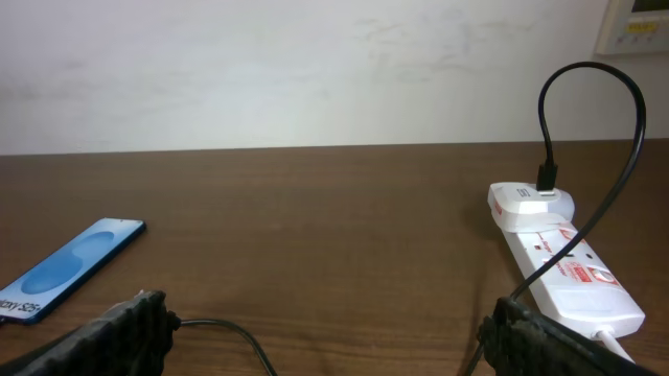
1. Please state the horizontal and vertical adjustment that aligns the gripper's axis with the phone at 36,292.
11.8 inches to the left; 6.6 inches down
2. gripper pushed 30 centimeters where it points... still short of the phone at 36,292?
No
